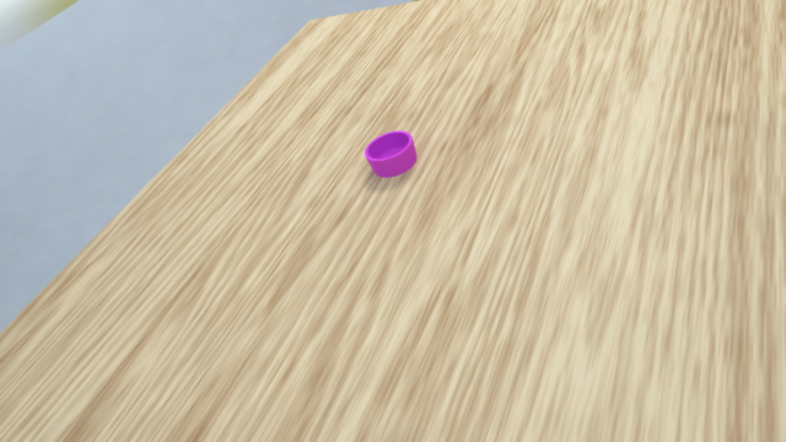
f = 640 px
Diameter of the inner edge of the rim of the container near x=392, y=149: 2.7 cm
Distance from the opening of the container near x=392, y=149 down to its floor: 1.1 cm
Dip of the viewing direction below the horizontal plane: 36 deg
